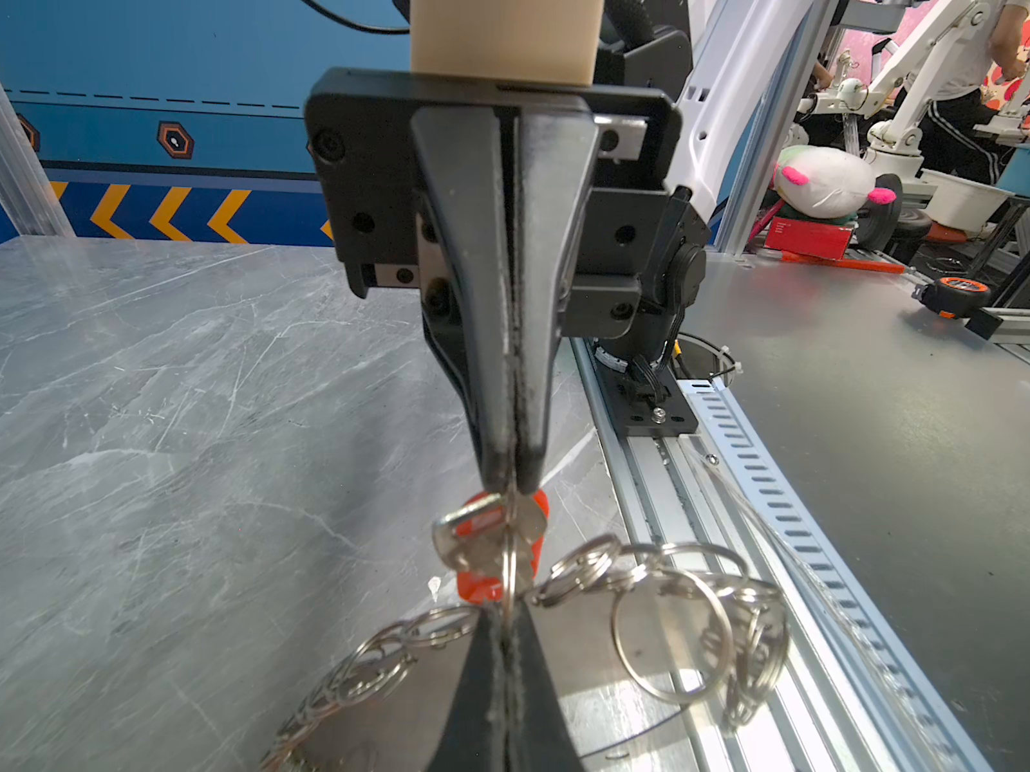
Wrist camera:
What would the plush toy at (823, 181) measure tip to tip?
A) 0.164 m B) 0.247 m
A
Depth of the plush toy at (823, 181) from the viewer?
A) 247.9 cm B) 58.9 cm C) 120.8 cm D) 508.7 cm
B
